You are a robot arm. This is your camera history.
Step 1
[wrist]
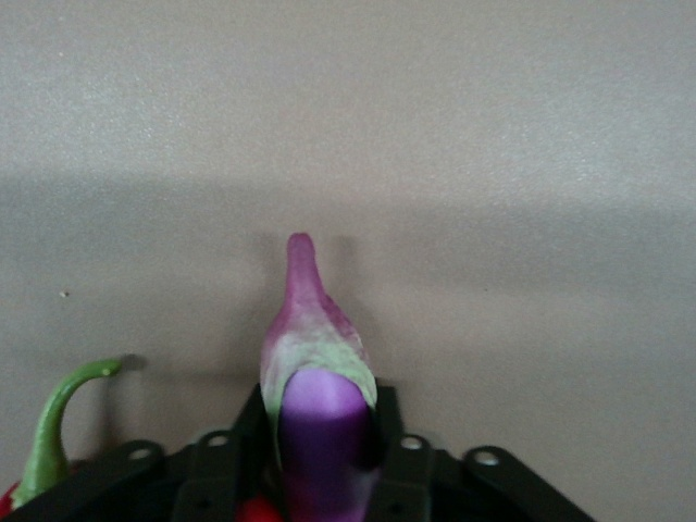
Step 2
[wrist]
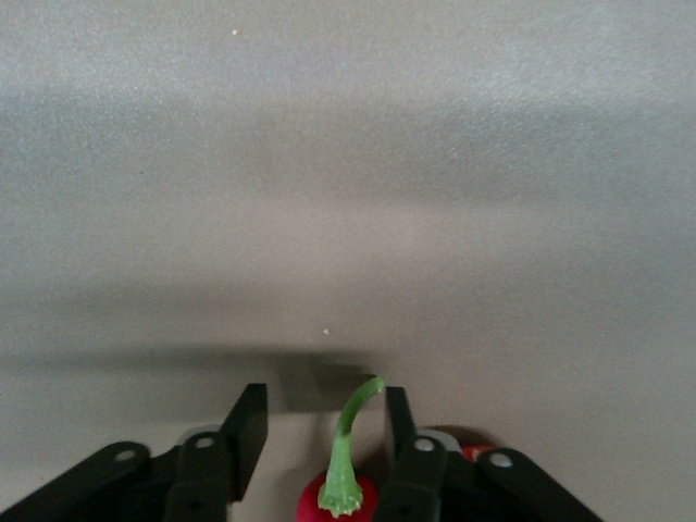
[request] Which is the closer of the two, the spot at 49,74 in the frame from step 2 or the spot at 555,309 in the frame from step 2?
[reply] Comparing the spot at 49,74 in the frame from step 2 with the spot at 555,309 in the frame from step 2, the nearer to the camera is the spot at 49,74 in the frame from step 2.
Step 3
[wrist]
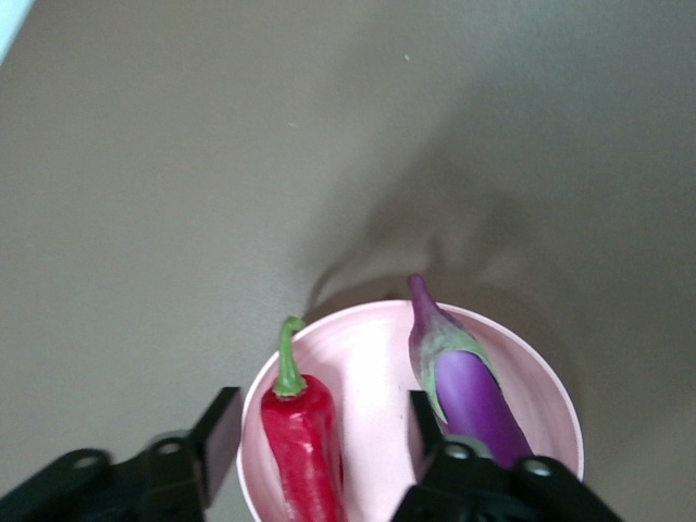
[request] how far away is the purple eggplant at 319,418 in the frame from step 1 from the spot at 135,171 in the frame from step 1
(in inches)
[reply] The vector from the spot at 135,171 in the frame from step 1 to the purple eggplant at 319,418 in the frame from step 1 has a length of 4.0 inches.
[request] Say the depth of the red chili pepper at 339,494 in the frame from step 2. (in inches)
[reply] The range from the camera to the red chili pepper at 339,494 in the frame from step 2 is 6.1 inches.
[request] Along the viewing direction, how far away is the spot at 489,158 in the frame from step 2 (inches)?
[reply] Looking through the camera, the spot at 489,158 in the frame from step 2 is about 5.6 inches away.
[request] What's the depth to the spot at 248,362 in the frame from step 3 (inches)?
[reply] The camera is separated from the spot at 248,362 in the frame from step 3 by 10.5 inches.
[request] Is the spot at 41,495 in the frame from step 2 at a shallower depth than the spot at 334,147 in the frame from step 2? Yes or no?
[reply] yes
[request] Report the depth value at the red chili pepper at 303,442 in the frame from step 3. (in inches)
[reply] The distance between the lens and the red chili pepper at 303,442 in the frame from step 3 is 9.0 inches.
